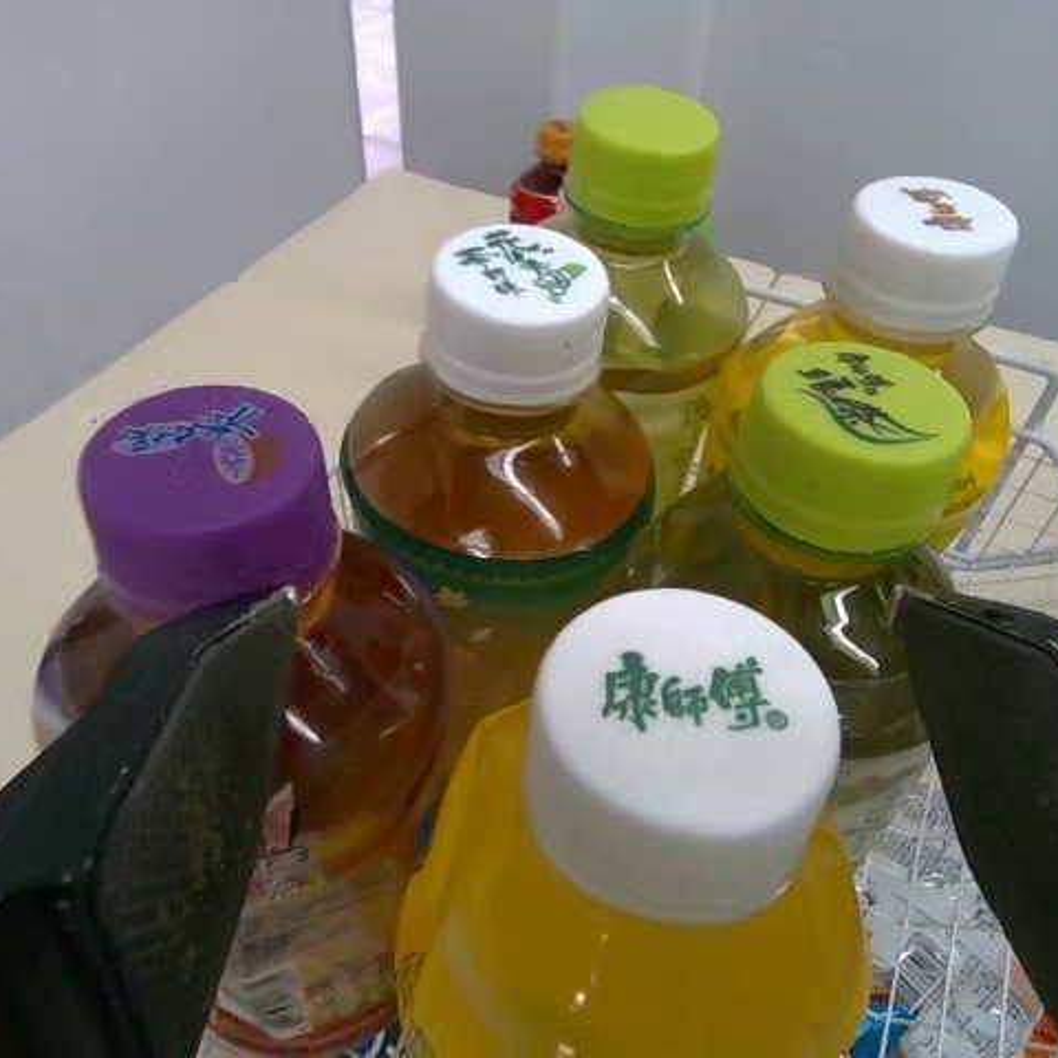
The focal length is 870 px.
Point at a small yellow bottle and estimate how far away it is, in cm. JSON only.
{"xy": [920, 265], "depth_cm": 16.7}
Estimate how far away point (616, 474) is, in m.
0.173
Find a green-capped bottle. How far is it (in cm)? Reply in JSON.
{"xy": [821, 512], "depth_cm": 12.8}
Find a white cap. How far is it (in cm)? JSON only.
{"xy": [675, 816], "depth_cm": 7.3}
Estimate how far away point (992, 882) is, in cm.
8.4
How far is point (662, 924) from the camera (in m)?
0.083
